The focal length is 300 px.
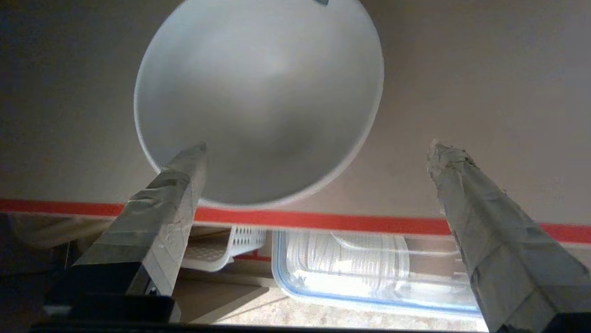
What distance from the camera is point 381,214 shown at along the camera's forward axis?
6.76 inches

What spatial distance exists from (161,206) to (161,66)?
0.10 m

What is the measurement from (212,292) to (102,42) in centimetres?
39.6

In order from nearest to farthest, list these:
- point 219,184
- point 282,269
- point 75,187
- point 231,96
point 219,184 < point 231,96 < point 75,187 < point 282,269

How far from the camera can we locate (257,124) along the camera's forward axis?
18.1 cm

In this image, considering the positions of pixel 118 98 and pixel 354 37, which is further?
pixel 118 98

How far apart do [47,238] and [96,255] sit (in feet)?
1.15

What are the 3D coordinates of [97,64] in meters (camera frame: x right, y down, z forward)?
(-0.155, -0.079, 0.236)

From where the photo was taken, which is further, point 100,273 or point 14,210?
point 14,210

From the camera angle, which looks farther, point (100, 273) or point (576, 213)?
point (576, 213)

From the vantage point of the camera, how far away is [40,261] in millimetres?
533

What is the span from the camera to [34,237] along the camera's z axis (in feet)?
1.09

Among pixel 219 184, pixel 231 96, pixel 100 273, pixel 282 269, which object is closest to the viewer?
pixel 100 273

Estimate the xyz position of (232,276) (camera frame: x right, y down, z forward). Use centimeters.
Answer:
(-11.9, 20.7, 56.7)

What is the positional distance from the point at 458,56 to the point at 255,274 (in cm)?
50.5

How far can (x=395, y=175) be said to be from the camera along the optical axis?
17.6 cm

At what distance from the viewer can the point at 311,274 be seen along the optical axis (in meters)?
0.36

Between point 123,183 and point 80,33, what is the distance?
13.4cm

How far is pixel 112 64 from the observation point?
23.2 cm

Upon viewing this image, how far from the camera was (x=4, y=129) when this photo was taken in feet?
0.81

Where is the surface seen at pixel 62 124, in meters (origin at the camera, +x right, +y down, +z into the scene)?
(-0.181, -0.033, 0.234)

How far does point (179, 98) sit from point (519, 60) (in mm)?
196

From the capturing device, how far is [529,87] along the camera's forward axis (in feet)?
0.56
